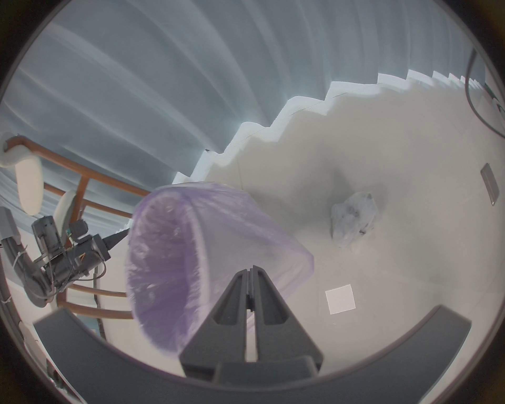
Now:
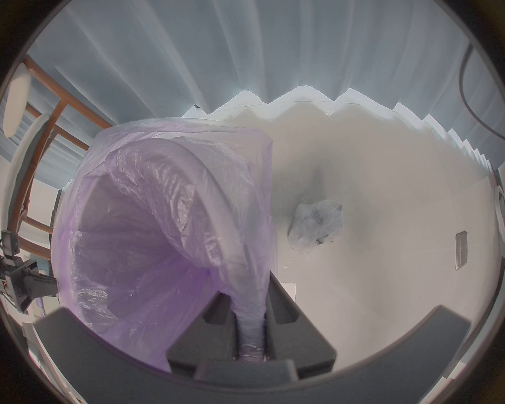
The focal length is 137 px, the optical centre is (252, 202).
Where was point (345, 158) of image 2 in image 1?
[356, 148]
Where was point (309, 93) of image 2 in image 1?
[300, 102]
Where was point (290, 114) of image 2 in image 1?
[291, 128]
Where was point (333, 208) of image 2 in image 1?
[364, 198]
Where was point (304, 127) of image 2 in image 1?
[309, 135]
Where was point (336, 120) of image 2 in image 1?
[334, 116]
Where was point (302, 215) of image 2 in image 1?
[338, 215]
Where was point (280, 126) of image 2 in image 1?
[287, 142]
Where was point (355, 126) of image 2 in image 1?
[352, 114]
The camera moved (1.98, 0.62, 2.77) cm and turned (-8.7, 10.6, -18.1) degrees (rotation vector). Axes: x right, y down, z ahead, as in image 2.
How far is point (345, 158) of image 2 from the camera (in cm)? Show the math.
Match in image 1: (356, 148)
Lens distortion: too large to triangulate
Estimated depth ≈ 29.6 cm
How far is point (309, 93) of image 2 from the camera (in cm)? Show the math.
Match in image 1: (300, 102)
Lens distortion: too large to triangulate
Estimated depth ≈ 39.0 cm
